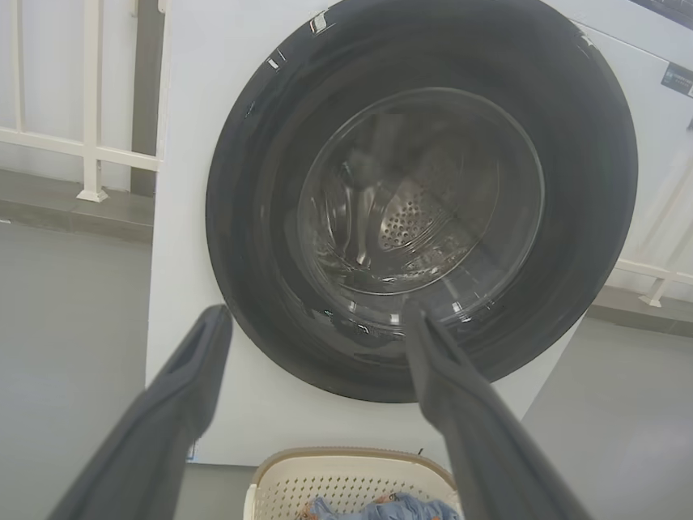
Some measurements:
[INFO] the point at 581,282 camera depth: 50.2 cm
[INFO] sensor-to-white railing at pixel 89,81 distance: 112.6 cm
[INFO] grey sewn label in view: nope
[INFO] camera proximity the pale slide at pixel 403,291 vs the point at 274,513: not in this picture
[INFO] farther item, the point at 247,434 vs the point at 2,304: the point at 2,304
